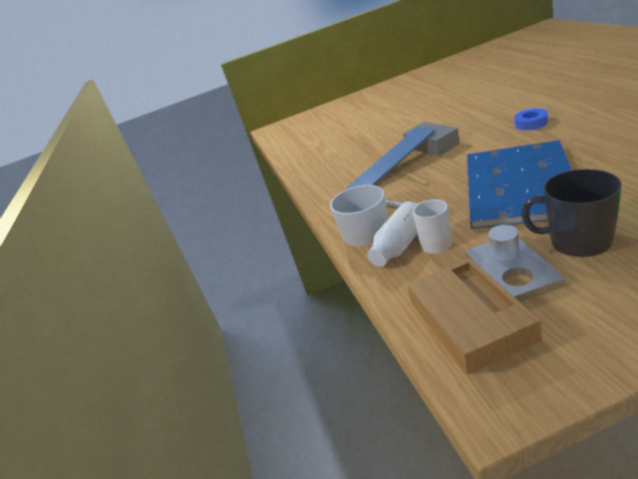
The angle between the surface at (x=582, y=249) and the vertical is 7 degrees.
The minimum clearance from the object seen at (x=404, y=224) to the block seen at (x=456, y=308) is 7.5 centimeters.
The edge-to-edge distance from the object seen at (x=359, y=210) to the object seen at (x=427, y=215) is 6.1 centimeters.
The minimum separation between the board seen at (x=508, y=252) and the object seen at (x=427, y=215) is 3.2 centimeters.
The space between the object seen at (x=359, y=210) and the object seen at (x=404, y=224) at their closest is 1.0 centimeters.
